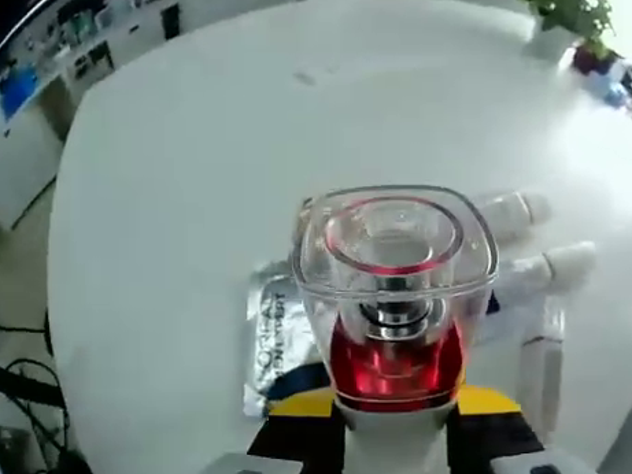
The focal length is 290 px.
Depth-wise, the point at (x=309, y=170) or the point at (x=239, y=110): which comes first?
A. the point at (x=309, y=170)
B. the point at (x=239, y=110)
A. the point at (x=309, y=170)
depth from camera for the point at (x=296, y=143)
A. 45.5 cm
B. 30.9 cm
B. 30.9 cm
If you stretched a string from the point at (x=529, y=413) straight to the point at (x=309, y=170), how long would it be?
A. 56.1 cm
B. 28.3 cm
B. 28.3 cm
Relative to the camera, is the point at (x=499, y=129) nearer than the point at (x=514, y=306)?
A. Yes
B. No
B. No
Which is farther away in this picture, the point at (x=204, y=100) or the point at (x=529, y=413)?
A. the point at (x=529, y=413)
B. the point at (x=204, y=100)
B. the point at (x=204, y=100)
